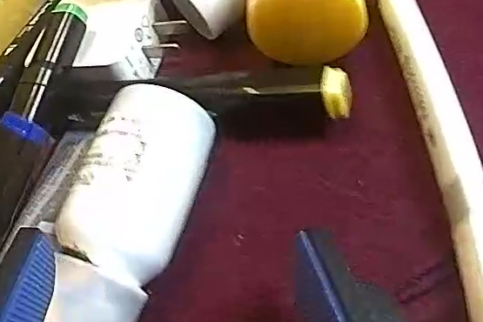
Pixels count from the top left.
How broad is the white bottle at pixel (126, 210)? (Unit: m) -> 0.033 meters
Estimate depth: the white bottle at pixel (126, 210). (Unit: m) -> About 0.139 meters.
What's your best estimate of how long the white bottle at pixel (126, 210) is? (Unit: m) -> It measures roughly 0.055 meters.
